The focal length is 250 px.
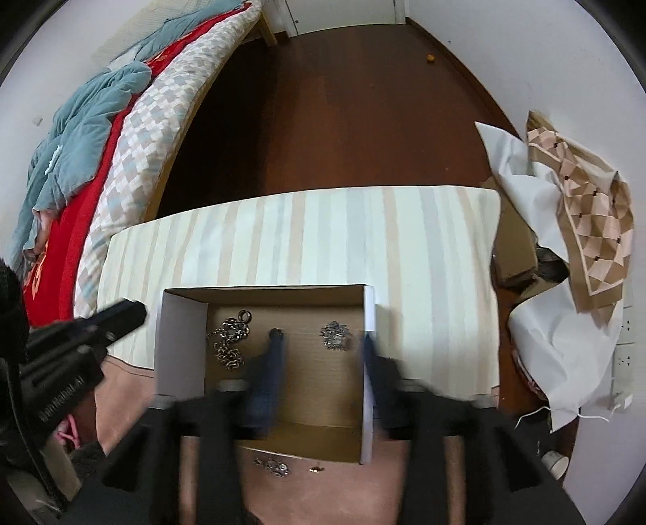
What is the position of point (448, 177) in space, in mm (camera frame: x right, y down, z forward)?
(432, -326, 720)

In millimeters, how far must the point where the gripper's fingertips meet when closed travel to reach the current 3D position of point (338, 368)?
98

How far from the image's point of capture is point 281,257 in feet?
0.834

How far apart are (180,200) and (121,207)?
0.646 metres

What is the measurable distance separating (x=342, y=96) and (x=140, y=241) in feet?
3.447

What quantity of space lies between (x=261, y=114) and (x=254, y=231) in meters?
1.049

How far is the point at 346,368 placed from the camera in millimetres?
211

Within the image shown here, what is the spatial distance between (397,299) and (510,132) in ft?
3.303

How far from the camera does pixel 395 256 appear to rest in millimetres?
230

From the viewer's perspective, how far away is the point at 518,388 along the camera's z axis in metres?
0.489

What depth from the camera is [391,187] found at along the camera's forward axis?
0.821ft

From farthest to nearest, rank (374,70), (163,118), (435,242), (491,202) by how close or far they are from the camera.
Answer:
(374,70) > (163,118) > (491,202) > (435,242)

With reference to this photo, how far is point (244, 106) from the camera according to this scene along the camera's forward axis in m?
1.052

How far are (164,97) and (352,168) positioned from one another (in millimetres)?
652

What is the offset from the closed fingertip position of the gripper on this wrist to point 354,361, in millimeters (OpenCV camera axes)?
(29, 41, 82)

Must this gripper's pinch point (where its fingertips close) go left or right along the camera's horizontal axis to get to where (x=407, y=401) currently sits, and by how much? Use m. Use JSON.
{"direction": "right", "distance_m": 0.028}

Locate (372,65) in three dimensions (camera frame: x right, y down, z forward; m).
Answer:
(0.275, -1.127, 0.974)

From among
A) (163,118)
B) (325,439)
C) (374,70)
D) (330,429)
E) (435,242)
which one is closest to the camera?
(325,439)

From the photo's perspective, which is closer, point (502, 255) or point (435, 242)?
point (435, 242)

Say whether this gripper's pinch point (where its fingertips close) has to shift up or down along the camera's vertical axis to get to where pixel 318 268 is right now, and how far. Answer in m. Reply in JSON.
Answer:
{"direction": "up", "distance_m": 0.042}

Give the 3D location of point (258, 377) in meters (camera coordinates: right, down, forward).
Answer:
(-0.025, 0.041, 0.090)

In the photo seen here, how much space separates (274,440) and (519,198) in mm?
648

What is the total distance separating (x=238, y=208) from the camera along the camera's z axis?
0.283 metres

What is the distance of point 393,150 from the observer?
79.2cm

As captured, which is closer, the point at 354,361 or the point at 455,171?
the point at 354,361

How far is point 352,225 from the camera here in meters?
0.247
